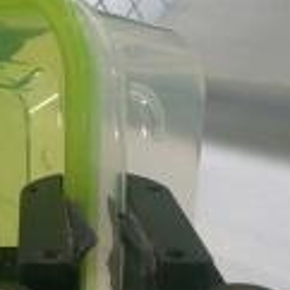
> What is the true 3D distance from the spot at (209,77) to the spot at (279,82) (centimetres)? Just the number.
4.9
> Depth to the spot at (46,89), please. Give it in centimetres. Just the number.
15.1
> Is the spot at (279,82) farther from the camera than the spot at (44,132)? Reply YES or NO.
YES.
> Estimate how far from the lens the spot at (209,77) is. Give it in centimetres. Just the number.
36.7
